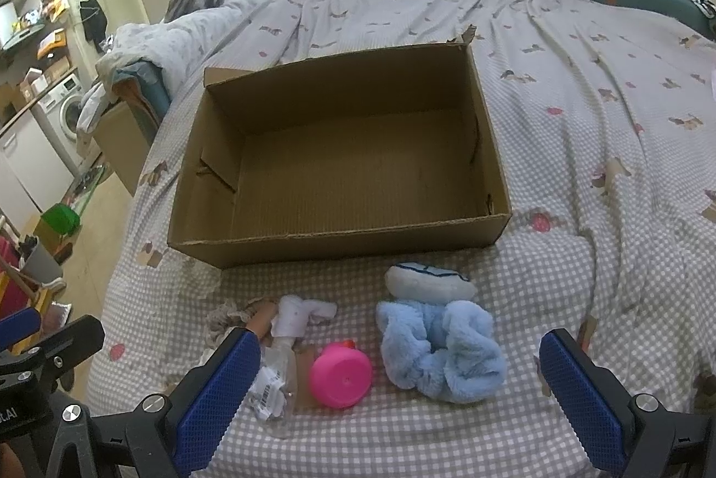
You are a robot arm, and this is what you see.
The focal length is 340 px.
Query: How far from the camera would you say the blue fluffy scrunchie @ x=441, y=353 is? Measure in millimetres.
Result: About 204 millimetres.
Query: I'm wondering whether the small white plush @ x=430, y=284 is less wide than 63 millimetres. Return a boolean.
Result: True
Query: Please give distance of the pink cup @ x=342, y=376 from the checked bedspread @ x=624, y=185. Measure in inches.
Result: About 12.4 inches.
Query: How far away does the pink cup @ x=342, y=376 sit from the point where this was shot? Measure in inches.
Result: About 8.2 inches.
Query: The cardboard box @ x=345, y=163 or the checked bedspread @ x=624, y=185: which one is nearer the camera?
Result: The checked bedspread.
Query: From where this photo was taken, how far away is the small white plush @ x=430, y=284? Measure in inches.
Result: About 8.9 inches.
